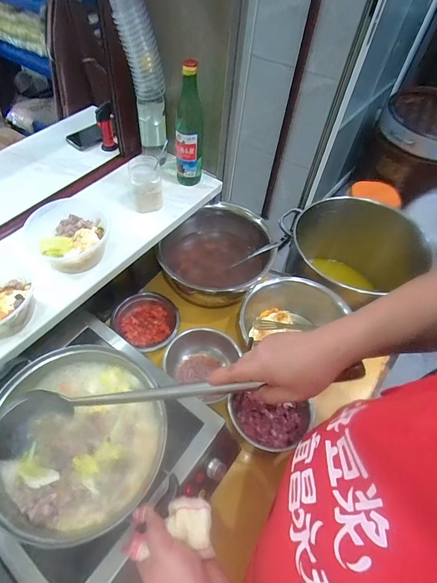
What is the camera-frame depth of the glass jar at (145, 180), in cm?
78.0
